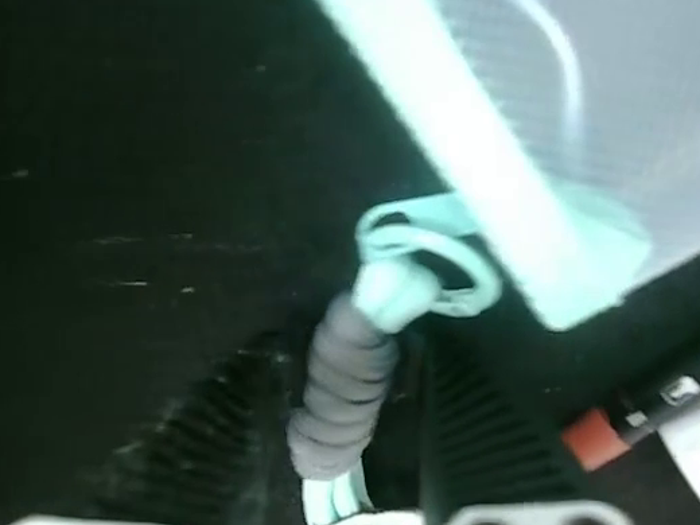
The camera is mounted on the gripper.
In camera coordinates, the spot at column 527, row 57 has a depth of 0.093 m.
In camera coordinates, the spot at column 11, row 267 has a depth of 0.116 m.
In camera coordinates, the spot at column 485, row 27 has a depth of 0.091 m.
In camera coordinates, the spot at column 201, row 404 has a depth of 0.102 m.
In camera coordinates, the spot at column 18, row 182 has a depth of 0.108 m.
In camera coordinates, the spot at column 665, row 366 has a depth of 0.118 m.
